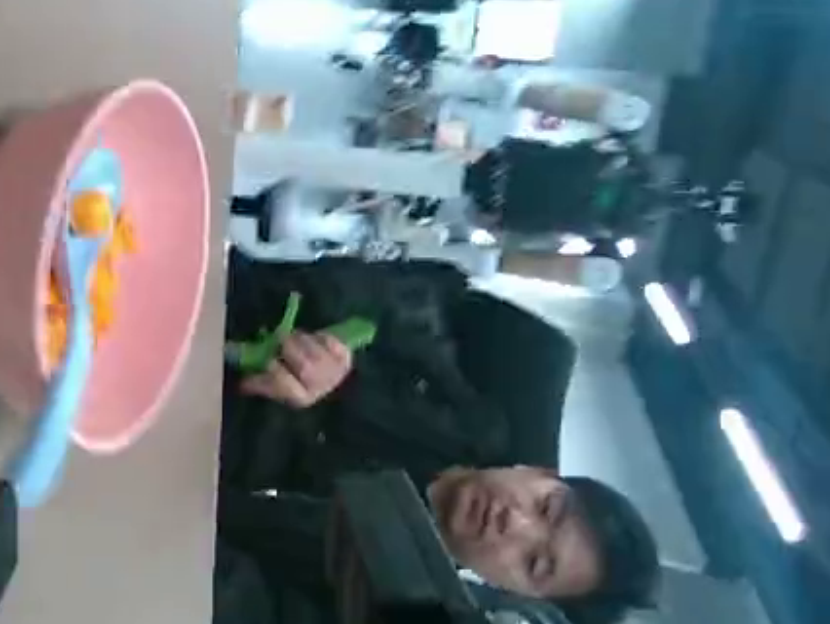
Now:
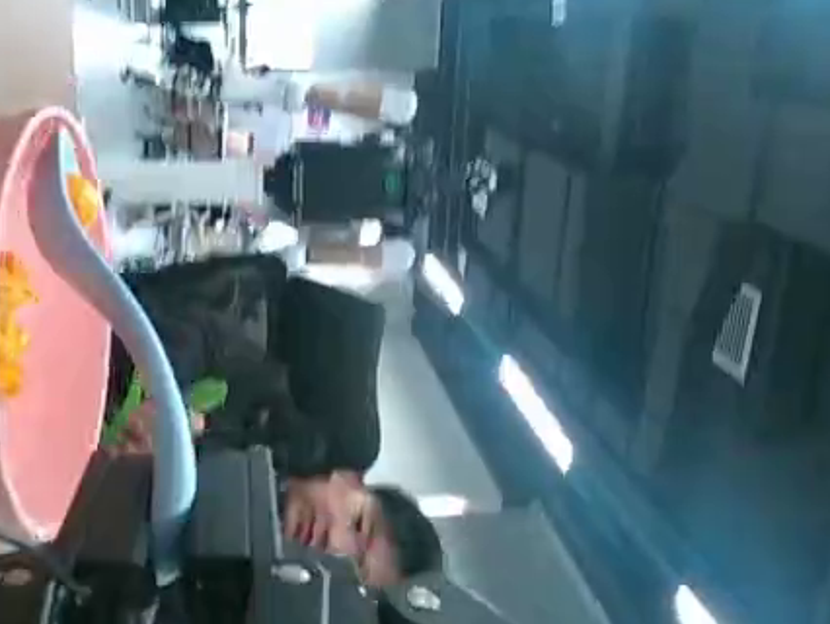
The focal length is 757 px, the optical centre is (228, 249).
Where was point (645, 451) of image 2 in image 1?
out of view
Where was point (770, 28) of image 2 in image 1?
out of view
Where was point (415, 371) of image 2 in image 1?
[619, 403]
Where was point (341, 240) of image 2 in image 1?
[540, 252]
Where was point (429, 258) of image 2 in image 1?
[652, 283]
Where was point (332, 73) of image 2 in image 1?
[569, 71]
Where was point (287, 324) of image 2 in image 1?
[457, 327]
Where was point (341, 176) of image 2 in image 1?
[549, 181]
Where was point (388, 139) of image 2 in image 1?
[609, 147]
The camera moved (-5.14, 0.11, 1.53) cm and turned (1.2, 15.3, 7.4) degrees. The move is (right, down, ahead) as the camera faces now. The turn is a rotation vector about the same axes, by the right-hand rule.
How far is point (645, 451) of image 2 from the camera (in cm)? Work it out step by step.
In image 1: out of view, so can't triangulate
Depth by eye ≈ 468.3 cm
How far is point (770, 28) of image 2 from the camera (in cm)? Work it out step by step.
In image 1: out of view, so can't triangulate
Depth by eye ≈ 361.0 cm
